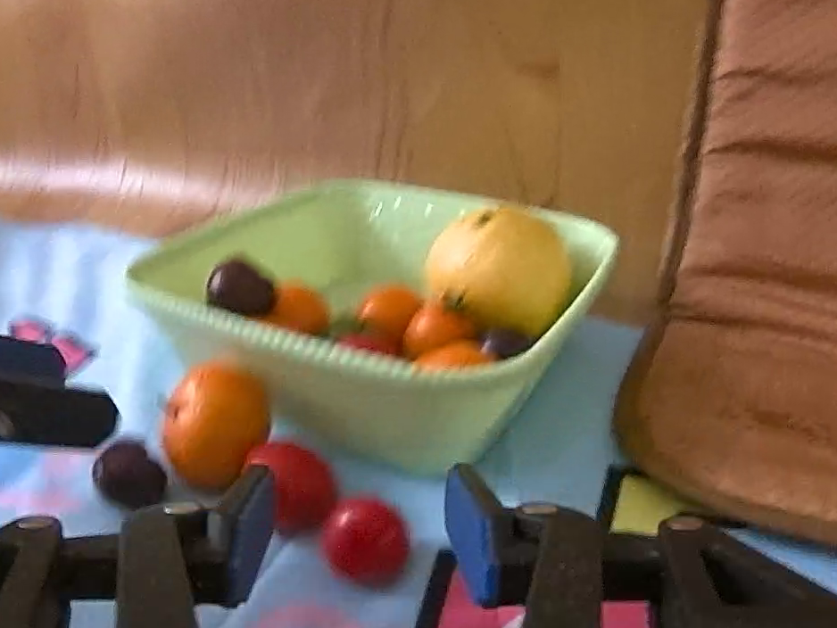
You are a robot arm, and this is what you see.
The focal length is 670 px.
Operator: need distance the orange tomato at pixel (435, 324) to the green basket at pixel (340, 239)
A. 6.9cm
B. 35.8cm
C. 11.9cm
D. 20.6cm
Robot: C
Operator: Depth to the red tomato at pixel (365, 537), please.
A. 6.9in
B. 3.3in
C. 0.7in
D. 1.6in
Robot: A
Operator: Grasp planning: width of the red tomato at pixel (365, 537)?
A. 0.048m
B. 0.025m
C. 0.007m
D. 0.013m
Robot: B
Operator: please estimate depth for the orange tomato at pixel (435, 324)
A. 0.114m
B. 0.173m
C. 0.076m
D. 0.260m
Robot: D
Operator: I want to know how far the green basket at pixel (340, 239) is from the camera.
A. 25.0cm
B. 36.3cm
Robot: B
